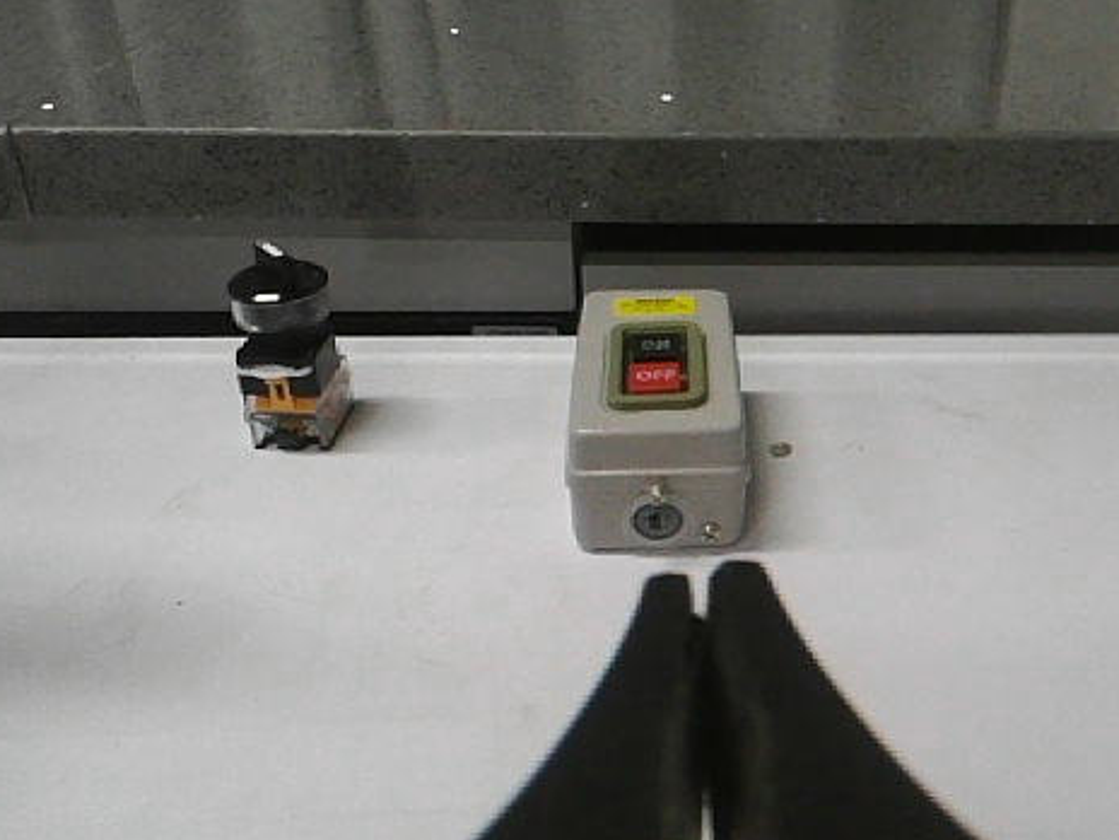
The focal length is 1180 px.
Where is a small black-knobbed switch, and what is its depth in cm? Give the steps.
Pixel: (283, 360)
Edge pixels: (267, 241), (306, 448)
Span in the image = sqrt((306 - 267)^2 + (448 - 241)^2) = 211 px
Physical span: about 7.8 cm
Depth = focal length * physical span / span in the image = 1180 * 7.8 / 211 = 43.6 cm
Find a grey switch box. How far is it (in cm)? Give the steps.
Pixel: (659, 416)
Edge pixels: (567, 421), (746, 421)
Span in the image = 746 - 567 = 179 px
Physical span: about 5.7 cm
Depth = focal length * physical span / span in the image = 1180 * 5.7 / 179 = 37.6 cm
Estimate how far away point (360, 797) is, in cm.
31.1
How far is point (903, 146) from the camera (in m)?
0.480
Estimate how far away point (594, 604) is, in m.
0.376
